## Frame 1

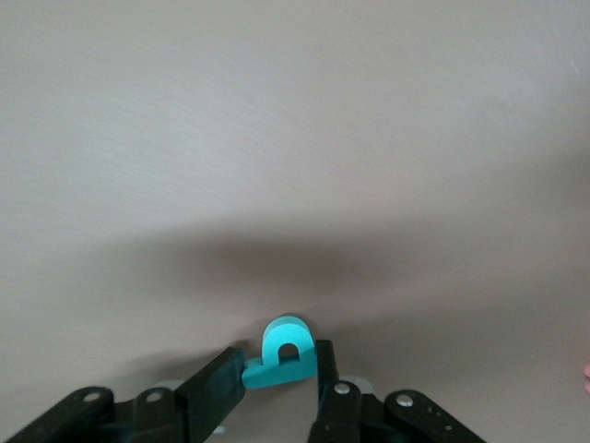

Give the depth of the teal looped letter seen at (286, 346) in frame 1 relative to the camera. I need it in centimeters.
15.6 cm

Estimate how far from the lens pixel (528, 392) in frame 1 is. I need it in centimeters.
18.7 cm

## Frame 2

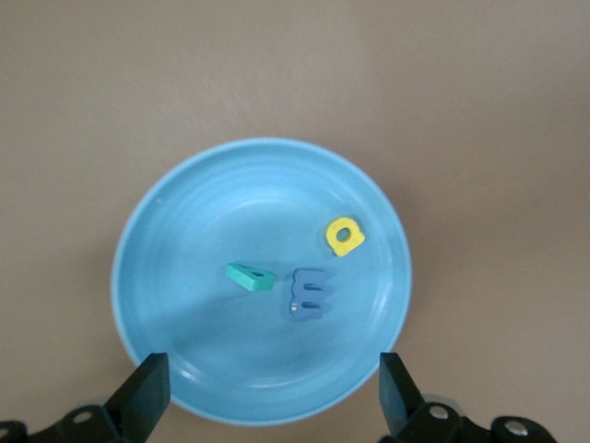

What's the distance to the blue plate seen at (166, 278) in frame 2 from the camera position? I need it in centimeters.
24.1 cm

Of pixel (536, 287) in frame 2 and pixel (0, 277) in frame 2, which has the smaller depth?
pixel (0, 277) in frame 2

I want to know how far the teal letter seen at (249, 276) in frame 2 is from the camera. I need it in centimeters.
23.3 cm

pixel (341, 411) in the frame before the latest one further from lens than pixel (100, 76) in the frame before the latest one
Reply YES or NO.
NO

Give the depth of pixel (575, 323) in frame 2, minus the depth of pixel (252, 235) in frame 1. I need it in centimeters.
15.1 cm

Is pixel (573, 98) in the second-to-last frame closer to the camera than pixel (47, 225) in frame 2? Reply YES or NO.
YES

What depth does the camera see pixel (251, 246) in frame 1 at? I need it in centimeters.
16.1 cm

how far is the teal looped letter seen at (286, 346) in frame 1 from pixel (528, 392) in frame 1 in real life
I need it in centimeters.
13.6 cm

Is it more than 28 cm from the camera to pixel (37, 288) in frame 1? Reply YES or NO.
NO

